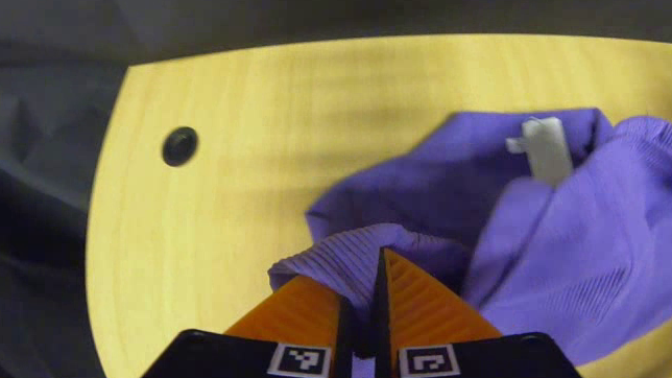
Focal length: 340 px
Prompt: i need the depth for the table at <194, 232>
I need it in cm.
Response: It's about 37.6 centimeters away.

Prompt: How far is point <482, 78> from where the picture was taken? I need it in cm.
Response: It's about 35.8 centimeters away.

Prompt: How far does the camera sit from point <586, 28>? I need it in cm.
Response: 30.6 centimeters.

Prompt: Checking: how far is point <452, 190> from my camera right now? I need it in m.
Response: It's 0.329 meters away.

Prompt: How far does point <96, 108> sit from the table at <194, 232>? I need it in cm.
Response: Roughly 39.3 centimeters in a straight line.

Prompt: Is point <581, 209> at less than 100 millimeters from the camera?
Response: No

